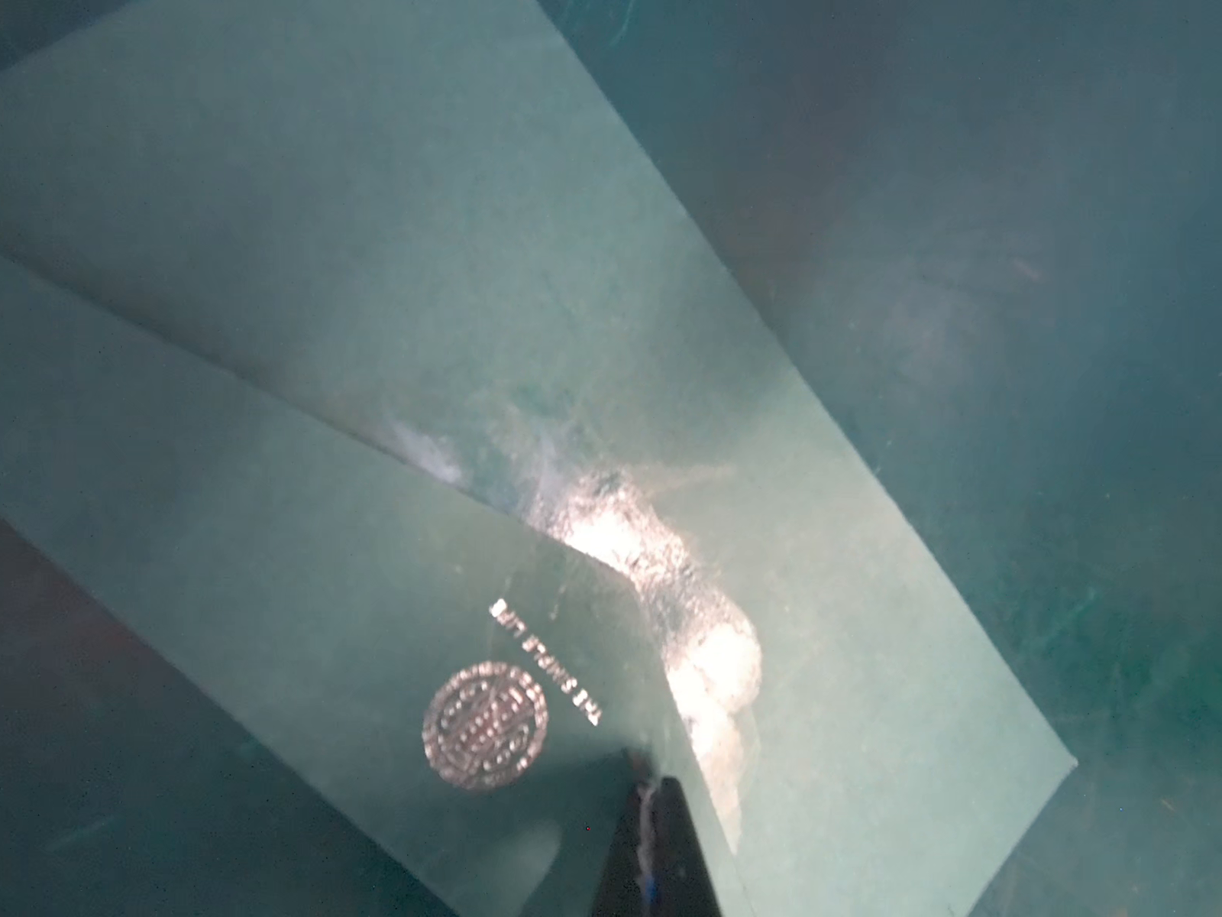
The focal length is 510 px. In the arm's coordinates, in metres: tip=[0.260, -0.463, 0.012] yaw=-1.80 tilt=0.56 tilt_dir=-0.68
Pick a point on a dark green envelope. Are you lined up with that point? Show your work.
Dark green envelope: pixel (486, 316)
Going straight down, the gripper lands at: (654, 781)
Error right in the picture ≈ -0.031 m
Error up in the picture ≈ 0.079 m
Picture right, in the arm's axes = (cos(yaw), sin(yaw)) = (cos(-1.80), sin(-1.80)) = (-0.227, -0.974)
Picture up, in the arm's axes = (-sin(yaw), cos(yaw)) = (0.974, -0.227)
Move = error right * picture right + error up * picture up = -0.031 * (-0.227, -0.974) + 0.079 * (0.974, -0.227) = (0.084, 0.012) m
New position = tip + move = (0.260, -0.463) + (0.084, 0.012) = (0.344, -0.451) m
Length of the move = sqrt(0.084^2 + 0.012^2) = 0.085 m
Lined up (within 0.02 m)? 0.085 >= 0.02, so no
